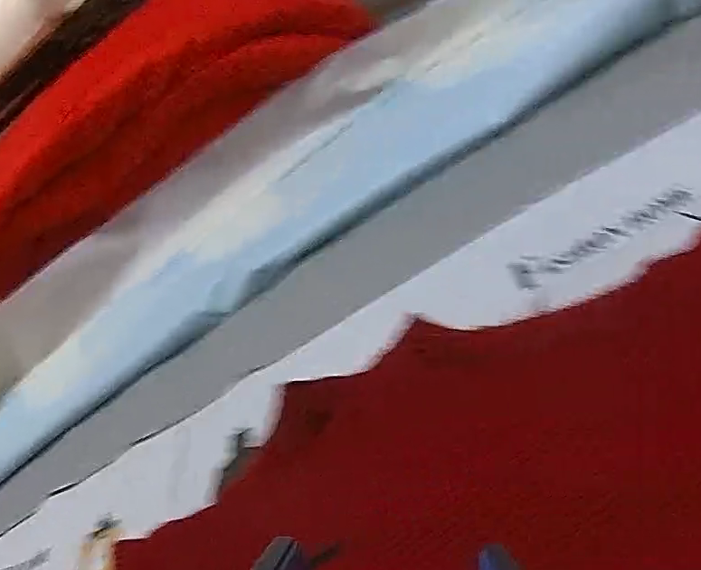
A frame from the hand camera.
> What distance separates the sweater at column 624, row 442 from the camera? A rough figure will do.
Estimated at 27 centimeters.
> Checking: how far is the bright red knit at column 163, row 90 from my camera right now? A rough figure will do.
68 centimeters.
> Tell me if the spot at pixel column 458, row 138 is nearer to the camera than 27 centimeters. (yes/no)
No.
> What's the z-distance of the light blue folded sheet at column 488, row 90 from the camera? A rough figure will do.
Estimated at 58 centimeters.
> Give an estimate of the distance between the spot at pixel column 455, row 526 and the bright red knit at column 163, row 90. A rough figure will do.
It comes to 56 centimeters.
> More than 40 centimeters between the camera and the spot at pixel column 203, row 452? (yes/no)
Yes.
